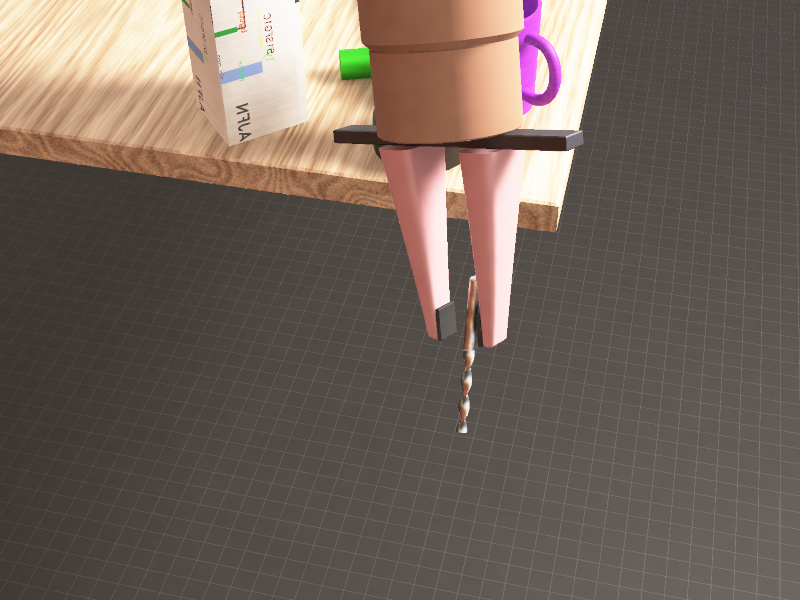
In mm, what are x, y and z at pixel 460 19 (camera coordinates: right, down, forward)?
(23, -107, 444)

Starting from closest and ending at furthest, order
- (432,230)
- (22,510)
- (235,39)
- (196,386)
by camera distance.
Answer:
(432,230) < (235,39) < (22,510) < (196,386)

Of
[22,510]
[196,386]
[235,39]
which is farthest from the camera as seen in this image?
[196,386]

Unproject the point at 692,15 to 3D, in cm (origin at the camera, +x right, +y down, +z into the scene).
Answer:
(66.0, -64.2, 262.6)

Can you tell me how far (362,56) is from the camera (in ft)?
3.344

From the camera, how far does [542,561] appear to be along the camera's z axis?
1569 millimetres

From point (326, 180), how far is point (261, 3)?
0.147 m

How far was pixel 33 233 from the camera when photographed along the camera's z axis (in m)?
2.084

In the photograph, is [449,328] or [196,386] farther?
[196,386]

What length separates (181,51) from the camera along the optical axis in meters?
1.075

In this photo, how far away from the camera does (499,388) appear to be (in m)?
1.800

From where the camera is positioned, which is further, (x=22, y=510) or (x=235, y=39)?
(x=22, y=510)

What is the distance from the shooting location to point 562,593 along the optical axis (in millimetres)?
1532

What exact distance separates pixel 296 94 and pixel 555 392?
0.942 m

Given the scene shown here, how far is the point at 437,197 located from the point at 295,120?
1.628ft

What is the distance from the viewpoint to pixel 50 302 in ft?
6.401

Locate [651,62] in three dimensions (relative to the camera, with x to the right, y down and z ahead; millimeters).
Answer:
(537, -507, 2483)

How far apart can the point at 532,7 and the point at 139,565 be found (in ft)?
3.175

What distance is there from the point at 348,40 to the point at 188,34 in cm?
18.4

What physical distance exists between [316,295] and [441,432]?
1.194 ft

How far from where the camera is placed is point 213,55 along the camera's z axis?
91.3cm

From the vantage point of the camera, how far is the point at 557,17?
111.4cm

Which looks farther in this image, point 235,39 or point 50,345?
point 50,345
